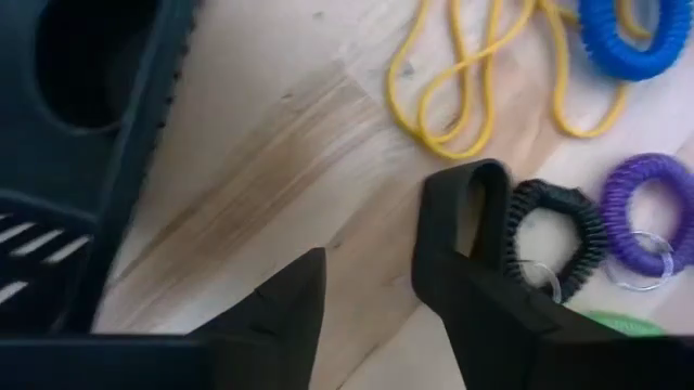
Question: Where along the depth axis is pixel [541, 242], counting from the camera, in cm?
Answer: Depth: 13.8cm.

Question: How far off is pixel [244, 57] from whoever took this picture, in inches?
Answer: Its depth is about 4.2in.

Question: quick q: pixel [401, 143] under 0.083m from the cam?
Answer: no

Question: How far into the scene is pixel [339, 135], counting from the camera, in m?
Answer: Roughly 0.117m from the viewpoint.

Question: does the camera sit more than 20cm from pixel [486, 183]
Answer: no

